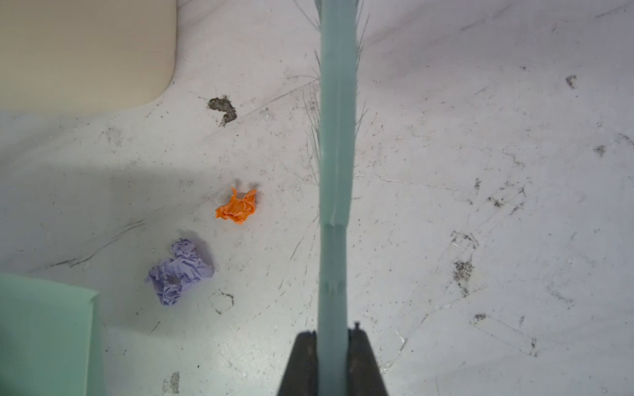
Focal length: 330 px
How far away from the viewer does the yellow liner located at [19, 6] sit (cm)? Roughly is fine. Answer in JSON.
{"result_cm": 18}
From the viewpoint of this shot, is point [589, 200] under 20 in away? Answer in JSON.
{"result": true}
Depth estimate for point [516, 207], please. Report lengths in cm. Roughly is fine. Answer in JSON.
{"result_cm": 26}
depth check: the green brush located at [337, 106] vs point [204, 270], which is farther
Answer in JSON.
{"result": "point [204, 270]"}
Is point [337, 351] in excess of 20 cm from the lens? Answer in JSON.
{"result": false}
